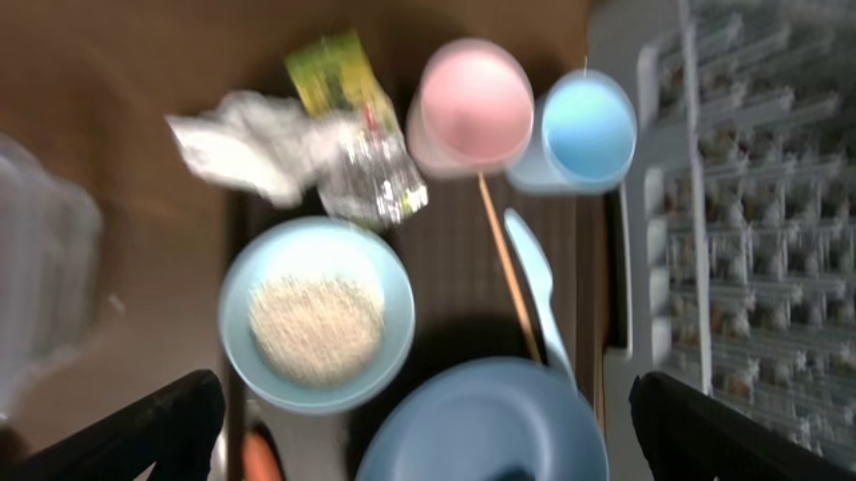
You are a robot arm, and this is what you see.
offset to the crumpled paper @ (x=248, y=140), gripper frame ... left by 12.1 cm, up by 0.6 cm, forward by 21.5 cm
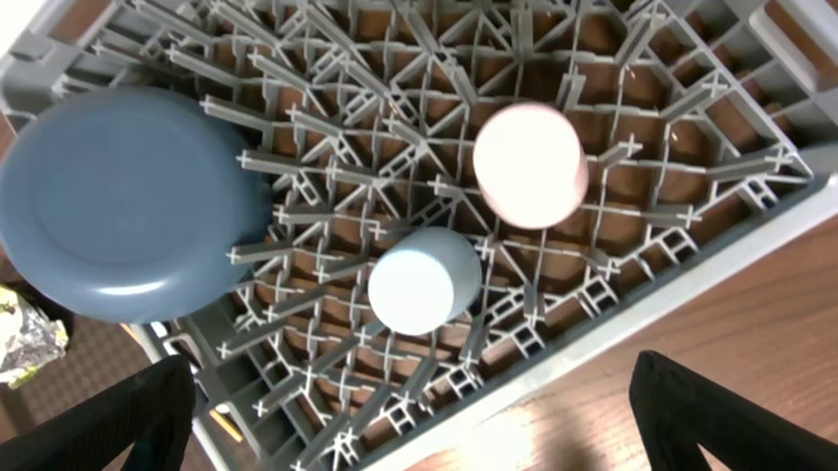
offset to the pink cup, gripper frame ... right by 5.9 cm, up by 1.0 cm, forward by 15.1 cm
